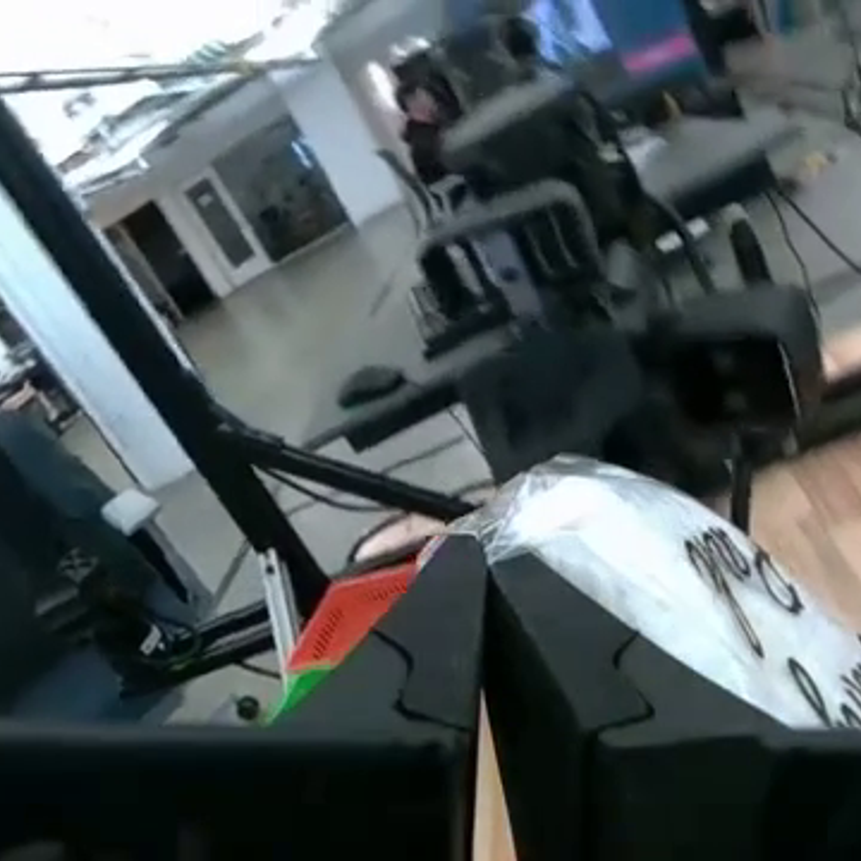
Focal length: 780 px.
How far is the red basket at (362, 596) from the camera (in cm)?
68.8
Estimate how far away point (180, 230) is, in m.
5.437
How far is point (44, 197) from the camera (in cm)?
63.4
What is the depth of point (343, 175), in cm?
554.5
